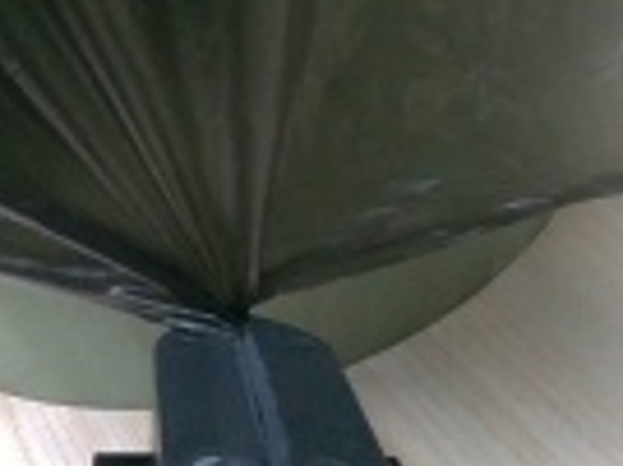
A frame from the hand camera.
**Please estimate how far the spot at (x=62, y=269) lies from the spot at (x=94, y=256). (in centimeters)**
0.5

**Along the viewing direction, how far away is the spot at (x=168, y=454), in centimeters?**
7.9

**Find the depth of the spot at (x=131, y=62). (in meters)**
0.080

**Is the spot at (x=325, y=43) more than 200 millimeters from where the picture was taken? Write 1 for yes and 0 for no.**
0

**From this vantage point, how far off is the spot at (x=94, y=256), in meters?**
0.090

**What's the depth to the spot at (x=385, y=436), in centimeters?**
15.6

